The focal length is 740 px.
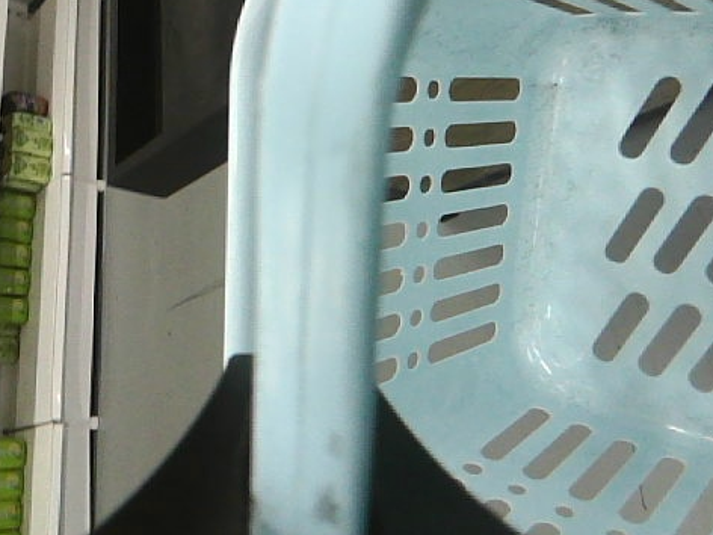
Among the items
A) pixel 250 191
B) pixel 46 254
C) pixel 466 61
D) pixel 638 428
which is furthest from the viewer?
pixel 46 254

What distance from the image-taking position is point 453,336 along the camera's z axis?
311mm

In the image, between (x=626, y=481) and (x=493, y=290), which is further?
(x=493, y=290)

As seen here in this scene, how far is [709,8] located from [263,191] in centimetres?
21.3

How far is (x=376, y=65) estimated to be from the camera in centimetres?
8.1

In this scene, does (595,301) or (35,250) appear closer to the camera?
(595,301)

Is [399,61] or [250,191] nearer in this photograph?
[399,61]

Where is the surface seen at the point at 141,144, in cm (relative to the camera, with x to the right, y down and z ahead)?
(-32.7, -18.7, 110.9)

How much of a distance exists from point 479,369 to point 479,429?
0.083 feet

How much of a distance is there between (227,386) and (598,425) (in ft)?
0.78

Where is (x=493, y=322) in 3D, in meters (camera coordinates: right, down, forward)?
(0.057, 0.023, 0.322)

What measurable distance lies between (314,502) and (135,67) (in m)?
1.17

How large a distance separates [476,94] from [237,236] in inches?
4.88

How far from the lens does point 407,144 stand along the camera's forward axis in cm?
29.7

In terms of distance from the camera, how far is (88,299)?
102.19 inches

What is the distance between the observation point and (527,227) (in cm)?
31.9

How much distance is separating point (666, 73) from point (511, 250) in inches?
3.49

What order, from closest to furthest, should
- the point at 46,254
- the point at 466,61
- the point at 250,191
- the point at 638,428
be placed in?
1. the point at 250,191
2. the point at 466,61
3. the point at 638,428
4. the point at 46,254

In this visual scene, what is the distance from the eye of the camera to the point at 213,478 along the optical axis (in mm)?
84

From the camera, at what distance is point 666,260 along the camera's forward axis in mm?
296

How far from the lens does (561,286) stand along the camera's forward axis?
32.0 centimetres

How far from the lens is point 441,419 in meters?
0.30

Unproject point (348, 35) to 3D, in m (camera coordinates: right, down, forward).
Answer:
(-0.001, -0.025, 0.081)
